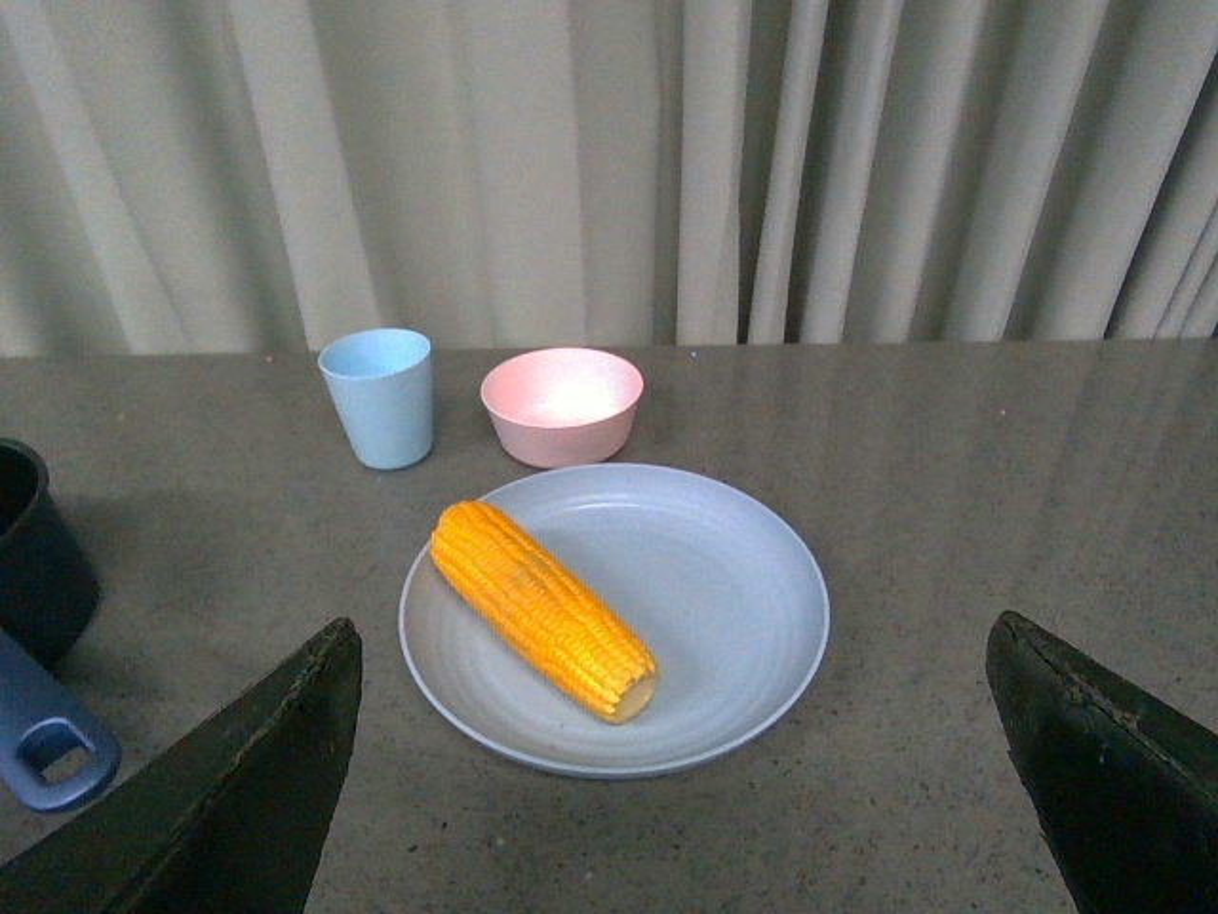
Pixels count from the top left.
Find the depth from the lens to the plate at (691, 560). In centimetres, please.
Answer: 45.8 centimetres
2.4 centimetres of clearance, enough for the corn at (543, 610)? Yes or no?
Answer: No
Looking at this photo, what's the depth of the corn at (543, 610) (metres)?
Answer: 0.370 metres
